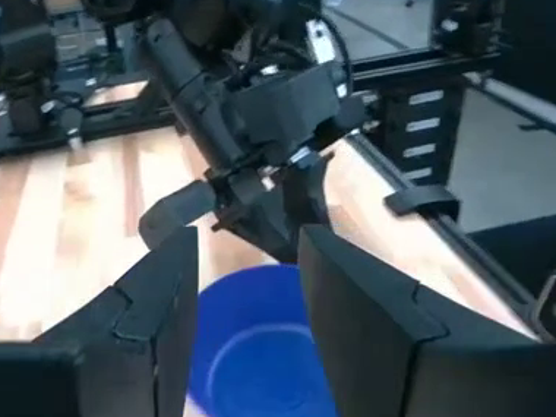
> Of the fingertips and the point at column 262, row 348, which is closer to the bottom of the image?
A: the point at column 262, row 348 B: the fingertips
A
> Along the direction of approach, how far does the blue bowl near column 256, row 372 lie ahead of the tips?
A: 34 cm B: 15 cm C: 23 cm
B
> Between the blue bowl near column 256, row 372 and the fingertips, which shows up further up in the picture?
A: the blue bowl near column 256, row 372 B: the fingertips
B
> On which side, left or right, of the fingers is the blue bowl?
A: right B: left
A
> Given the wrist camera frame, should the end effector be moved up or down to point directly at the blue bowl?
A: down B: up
A
